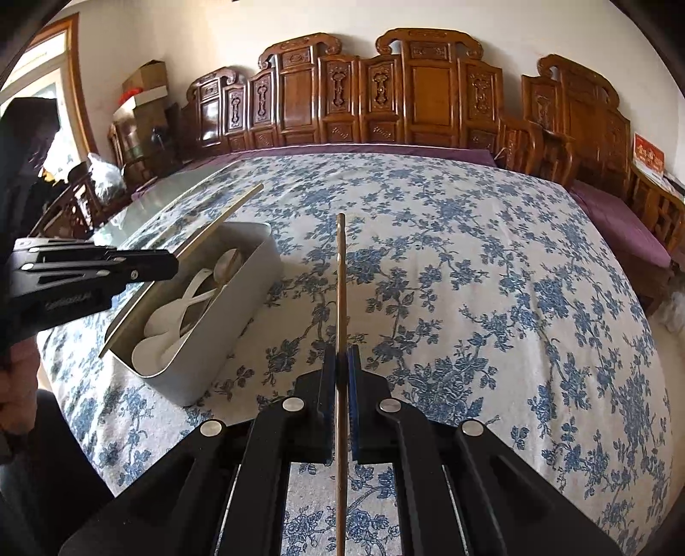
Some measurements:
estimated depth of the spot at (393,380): 20 centimeters
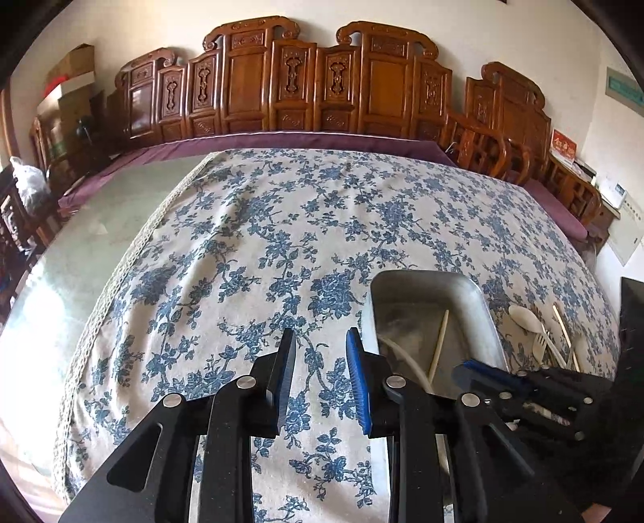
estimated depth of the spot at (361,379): 8 centimeters
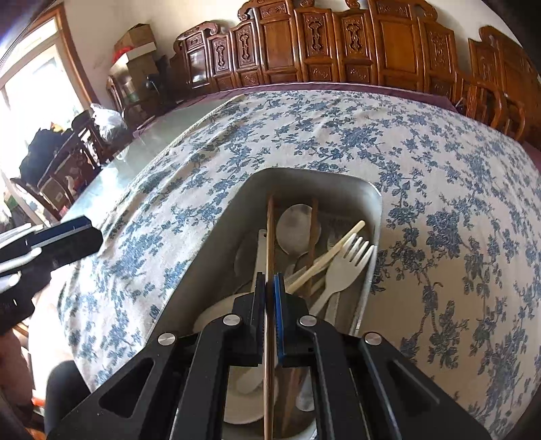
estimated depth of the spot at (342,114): 37 centimeters
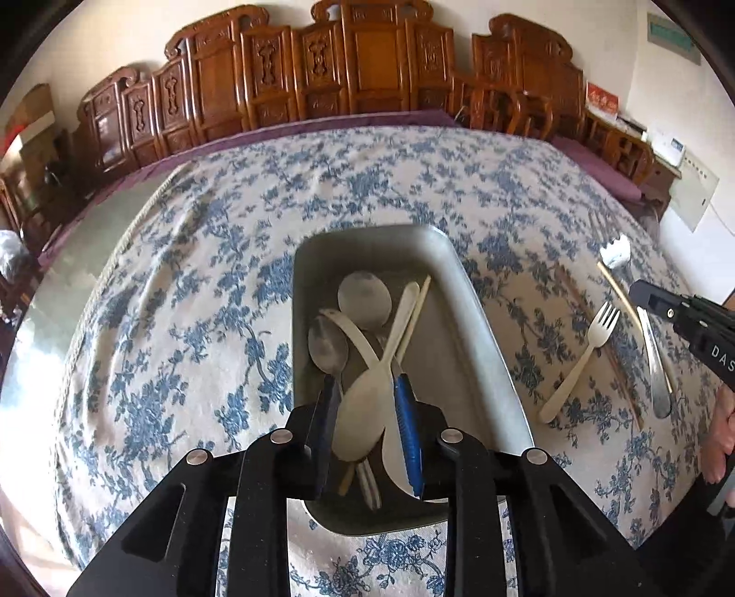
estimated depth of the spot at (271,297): 25 centimeters
